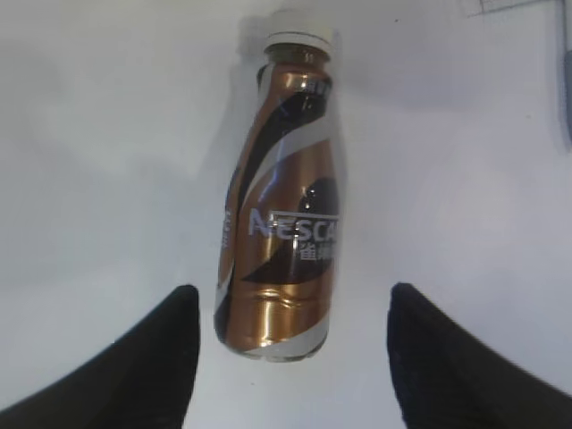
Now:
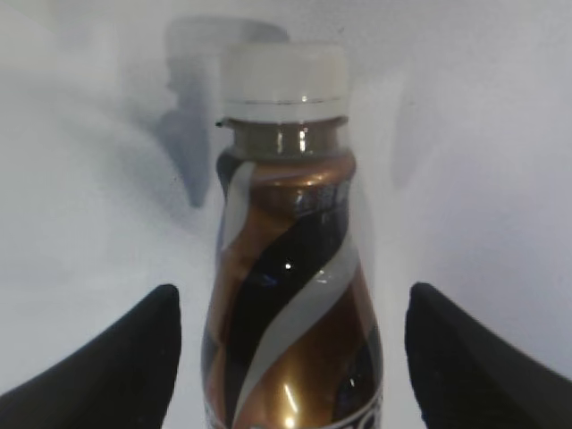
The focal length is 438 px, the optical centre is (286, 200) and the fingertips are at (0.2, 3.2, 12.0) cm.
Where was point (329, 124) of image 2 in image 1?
[320, 55]
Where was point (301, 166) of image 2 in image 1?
[301, 67]
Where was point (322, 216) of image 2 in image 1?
[306, 98]
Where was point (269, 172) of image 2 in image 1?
[283, 67]
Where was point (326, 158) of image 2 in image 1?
[315, 67]
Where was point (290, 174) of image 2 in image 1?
[294, 69]
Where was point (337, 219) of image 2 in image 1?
[316, 104]
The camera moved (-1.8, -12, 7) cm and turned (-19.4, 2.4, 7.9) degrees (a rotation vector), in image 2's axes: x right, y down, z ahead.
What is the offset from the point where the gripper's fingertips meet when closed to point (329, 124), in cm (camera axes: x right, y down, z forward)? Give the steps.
In image 1: (320, 55)
Lens distortion: small
With the camera's turn undone = (320, 55) rotated by (19.4, -2.4, -7.9) degrees = (270, -141)
Shift in y = -141 - 124 = -265 px
Pixels from centre = -141 - 200 = -341 px
Depth = (focal length · move down - pixels from centre · move ahead) / shift = (438 · (-12) - (-341) · 7) / (-265) = (-5256 - (-2387)) / (-265) = -2869 / (-265) = 10.8 cm
Right of the camera = (x - centre x) · depth / focal length = (329 - 286) · 10.8 / 438 = 1.1 cm
Down from the camera = (y - centre y) · depth / focal length = (124 - 200) · 10.8 / 438 = -1.9 cm
Offset = (right, down, depth) - fingertips = (1.1, -1.9, 10.8) - (0.2, 3.2, 12.0) = (0.9, -5.1, -1.2) cm
Would closing now pinch that exact spot? no
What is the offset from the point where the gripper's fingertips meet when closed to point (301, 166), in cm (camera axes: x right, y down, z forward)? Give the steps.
In image 1: (301, 67)
Lens distortion: small
With the camera's turn undone = (301, 67) rotated by (19.4, -2.4, -7.9) degrees = (250, -121)
Shift in y = -121 - 166 = -287 px
Pixels from centre = -121 - 200 = -321 px
Depth = (focal length · move down - pixels from centre · move ahead) / shift = (438 · (-12) - (-321) · 7) / (-287) = (-5256 - (-2247)) / (-287) = -3009 / (-287) = 10.5 cm
Right of the camera = (x - centre x) · depth / focal length = (301 - 286) · 10.5 / 438 = 0.4 cm
Down from the camera = (y - centre y) · depth / focal length = (166 - 200) · 10.5 / 438 = -0.8 cm
Offset = (right, down, depth) - fingertips = (0.4, -0.8, 10.5) - (0.2, 3.2, 12.0) = (0.2, -4.0, -1.5) cm
Would closing now pinch that exact spot? no
